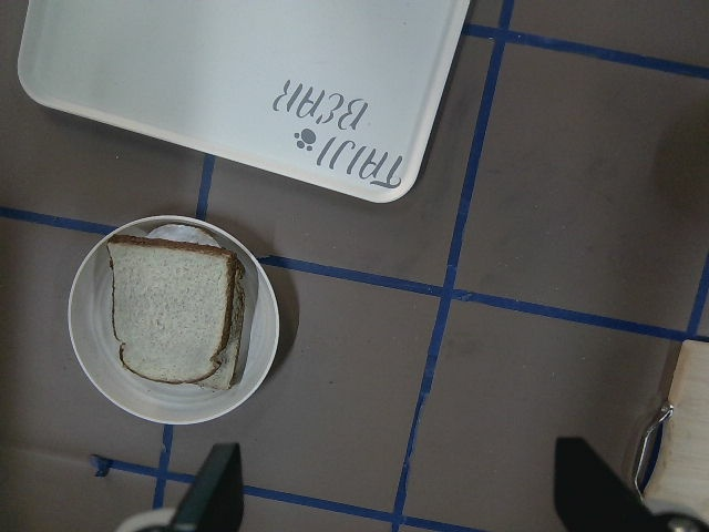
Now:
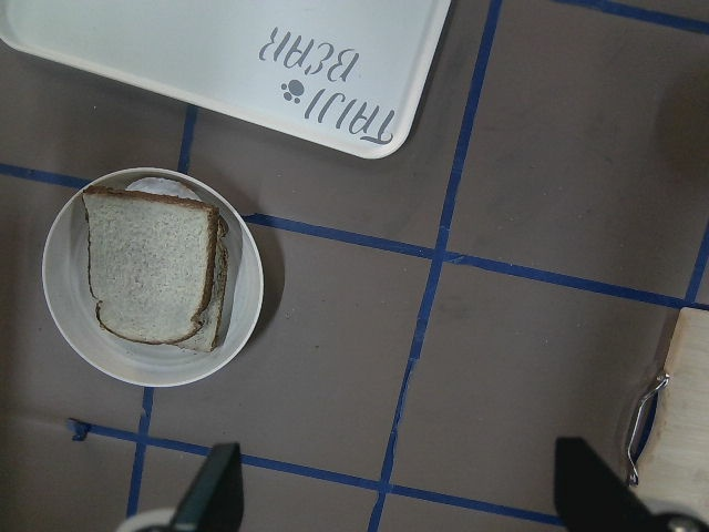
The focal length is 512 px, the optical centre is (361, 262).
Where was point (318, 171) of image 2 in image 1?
[330, 214]
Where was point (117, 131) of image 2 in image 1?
[138, 179]
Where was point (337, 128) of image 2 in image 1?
[348, 173]
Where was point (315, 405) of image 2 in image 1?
[329, 439]
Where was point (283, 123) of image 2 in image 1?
[296, 170]
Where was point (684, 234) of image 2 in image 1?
[684, 269]
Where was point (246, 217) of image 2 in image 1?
[261, 259]
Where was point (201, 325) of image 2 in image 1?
[219, 364]
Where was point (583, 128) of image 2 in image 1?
[583, 169]
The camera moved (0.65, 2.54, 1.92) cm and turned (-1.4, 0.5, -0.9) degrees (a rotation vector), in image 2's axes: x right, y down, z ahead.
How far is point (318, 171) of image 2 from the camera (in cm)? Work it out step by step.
Match in image 1: (330, 214)
Lens distortion: small
Without the rotation = (330, 214) rotated by (1.4, -0.5, 0.9) degrees = (326, 201)
Disparity in y = 201 - 171 = 30 px
Pixels from centre = 201 - 262 = -61 px
Depth = (focal length * move down - pixels from centre * move ahead) / disparity = (512 * 2.54 - (-61) * 1.92) / 30 = (1300.48 - (-117.12)) / 30 = 1417.6 / 30 = 47.3 cm
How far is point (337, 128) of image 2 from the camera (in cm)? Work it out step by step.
Match in image 1: (348, 173)
Lens distortion: small
Without the rotation = (348, 173) rotated by (1.4, -0.5, 0.9) degrees = (345, 160)
Disparity in y = 160 - 128 = 32 px
Pixels from centre = 160 - 262 = -102 px
Depth = (focal length * move down - pixels from centre * move ahead) / disparity = (512 * 2.54 - (-102) * 1.92) / 32 = (1300.48 - (-195.84)) / 32 = 1496.32 / 32 = 46.8 cm
